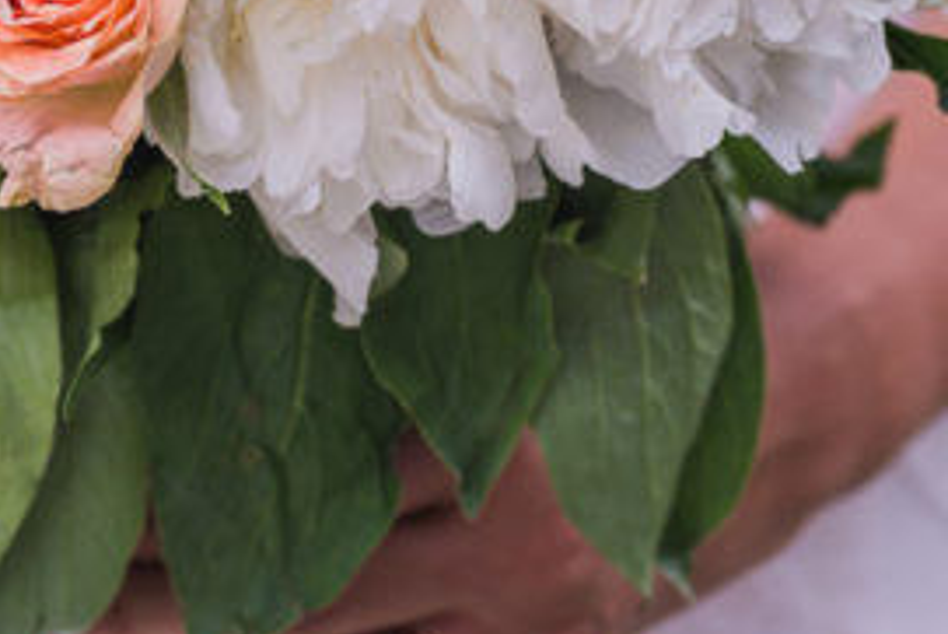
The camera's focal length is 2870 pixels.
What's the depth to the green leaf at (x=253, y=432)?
It's about 53.8 centimeters away.
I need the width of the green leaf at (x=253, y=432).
Best guess: 4.7 centimeters.
